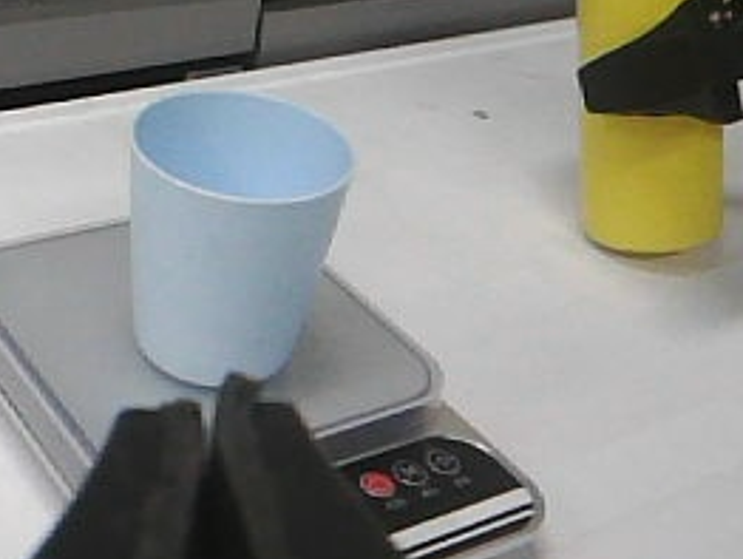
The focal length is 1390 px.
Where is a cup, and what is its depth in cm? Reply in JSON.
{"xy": [242, 174], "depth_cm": 49.0}
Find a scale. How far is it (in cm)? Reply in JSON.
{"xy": [35, 307], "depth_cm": 50.1}
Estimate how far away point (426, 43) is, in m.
0.859
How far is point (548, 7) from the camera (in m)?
0.916
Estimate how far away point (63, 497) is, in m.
0.468
